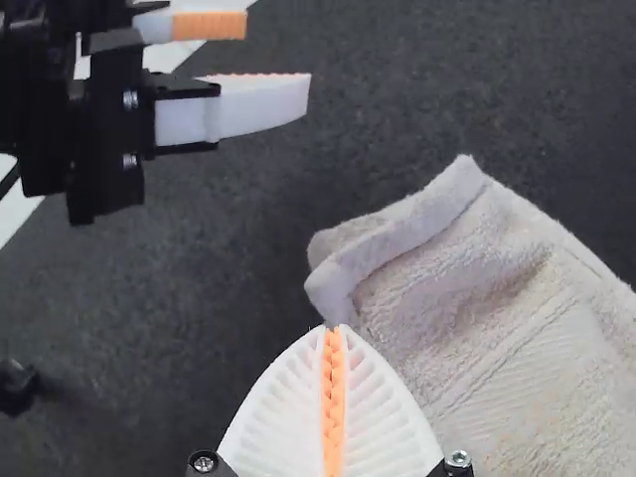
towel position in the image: (497, 318)
